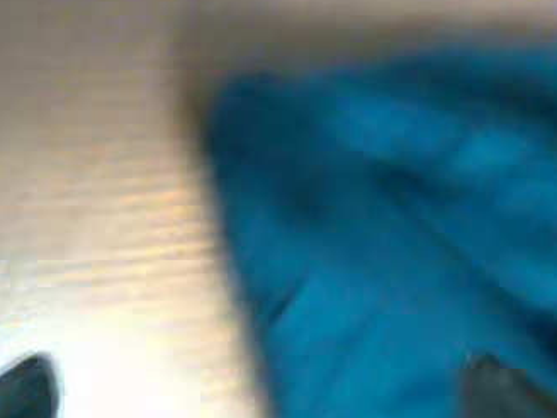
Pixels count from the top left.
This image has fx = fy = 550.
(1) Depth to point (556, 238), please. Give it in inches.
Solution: It's 10.4 in away.
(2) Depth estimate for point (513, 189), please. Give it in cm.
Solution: It's about 25.3 cm away.
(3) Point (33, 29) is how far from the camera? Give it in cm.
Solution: Around 18.2 cm.
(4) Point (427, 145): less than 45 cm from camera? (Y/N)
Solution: Y
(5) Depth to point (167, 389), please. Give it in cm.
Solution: Point (167, 389) sits about 20.6 cm away.
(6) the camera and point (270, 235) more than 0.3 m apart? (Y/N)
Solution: N
